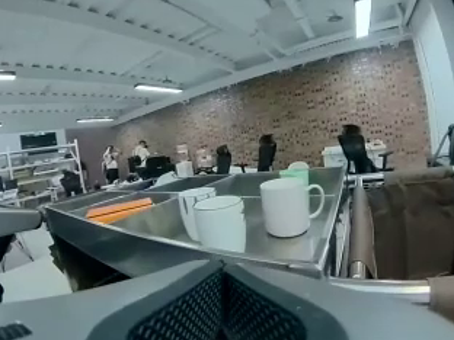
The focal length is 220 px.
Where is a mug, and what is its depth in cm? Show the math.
Location: (218, 217)
Endpoints: (195, 224), (245, 224)
Size in the image = 245 - 195 = 50 px
Real size ~ 7.3 cm
Depth = focal length * real size / size in the image = 220 * 7.3 / 50 = 32.1 cm
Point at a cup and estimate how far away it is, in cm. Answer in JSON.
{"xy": [189, 196], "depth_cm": 39.5}
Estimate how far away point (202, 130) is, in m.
5.003
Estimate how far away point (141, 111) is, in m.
4.947
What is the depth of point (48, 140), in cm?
437.7
